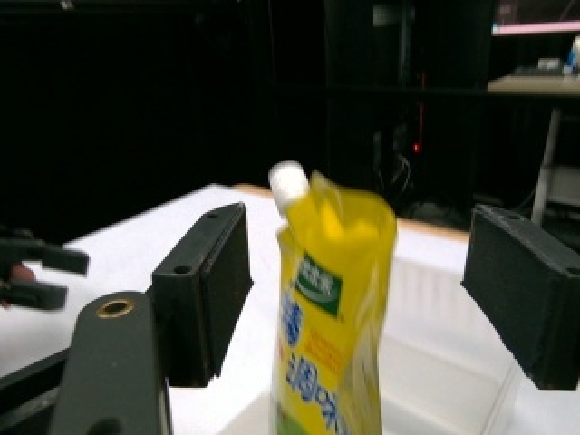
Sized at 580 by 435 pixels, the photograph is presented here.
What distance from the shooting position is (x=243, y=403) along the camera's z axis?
332mm

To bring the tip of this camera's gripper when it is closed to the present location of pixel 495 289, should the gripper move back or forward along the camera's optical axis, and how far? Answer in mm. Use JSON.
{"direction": "back", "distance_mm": 25}

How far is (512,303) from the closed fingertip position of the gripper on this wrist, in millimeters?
44

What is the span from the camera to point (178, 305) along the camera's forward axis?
2.80 inches

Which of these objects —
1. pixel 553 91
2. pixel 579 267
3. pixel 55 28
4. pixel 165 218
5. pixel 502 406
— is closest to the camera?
pixel 579 267

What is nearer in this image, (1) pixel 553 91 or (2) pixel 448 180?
(1) pixel 553 91

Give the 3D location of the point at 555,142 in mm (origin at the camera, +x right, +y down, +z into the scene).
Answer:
(1005, -286, 1403)

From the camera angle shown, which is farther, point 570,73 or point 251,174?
point 251,174

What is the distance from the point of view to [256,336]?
15.91 inches

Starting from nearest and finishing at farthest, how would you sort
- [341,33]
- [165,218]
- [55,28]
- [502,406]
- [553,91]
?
[502,406] → [165,218] → [553,91] → [55,28] → [341,33]

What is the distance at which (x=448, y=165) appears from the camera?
1850 mm

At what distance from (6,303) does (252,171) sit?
1.409 metres

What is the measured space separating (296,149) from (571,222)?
123.8 cm

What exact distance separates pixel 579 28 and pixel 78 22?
1708mm

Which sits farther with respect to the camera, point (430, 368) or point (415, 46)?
point (415, 46)

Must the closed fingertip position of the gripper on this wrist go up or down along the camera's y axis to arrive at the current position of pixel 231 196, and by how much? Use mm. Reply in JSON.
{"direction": "up", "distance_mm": 46}

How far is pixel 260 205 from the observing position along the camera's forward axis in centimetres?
71.7

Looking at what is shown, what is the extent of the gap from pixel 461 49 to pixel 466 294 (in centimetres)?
162.6

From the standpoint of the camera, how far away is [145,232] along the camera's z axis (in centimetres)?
66.2

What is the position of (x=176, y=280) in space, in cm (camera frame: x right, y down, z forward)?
(-1.9, 1.1, 7.0)

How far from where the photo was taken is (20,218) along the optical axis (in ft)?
3.681

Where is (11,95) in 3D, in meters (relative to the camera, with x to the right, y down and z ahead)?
(-0.700, -0.310, 1.054)

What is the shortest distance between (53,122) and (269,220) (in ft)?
2.708

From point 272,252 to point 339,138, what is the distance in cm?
127.5

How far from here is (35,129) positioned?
43.65 inches

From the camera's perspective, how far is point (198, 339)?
0.072 meters

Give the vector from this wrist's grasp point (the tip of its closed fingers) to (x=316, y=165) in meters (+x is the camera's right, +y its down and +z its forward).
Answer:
(0.106, -0.244, 1.698)
